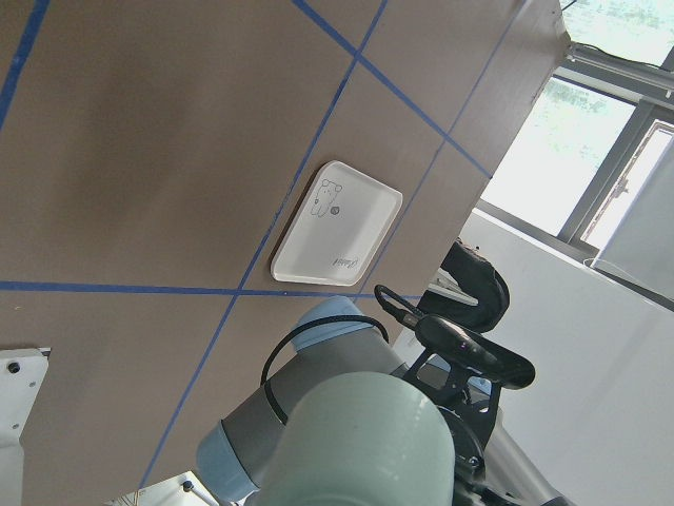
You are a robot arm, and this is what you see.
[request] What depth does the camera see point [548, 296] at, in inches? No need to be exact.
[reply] Approx. 90 inches
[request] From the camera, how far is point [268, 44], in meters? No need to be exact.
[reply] Approx. 0.57 meters
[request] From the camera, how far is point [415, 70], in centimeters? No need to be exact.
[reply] Approx. 82 centimeters
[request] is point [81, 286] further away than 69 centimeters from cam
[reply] Nope
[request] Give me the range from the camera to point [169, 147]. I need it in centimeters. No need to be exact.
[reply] Approx. 54 centimeters
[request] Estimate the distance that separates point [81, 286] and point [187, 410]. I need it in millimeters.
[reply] Approx. 369 millimeters
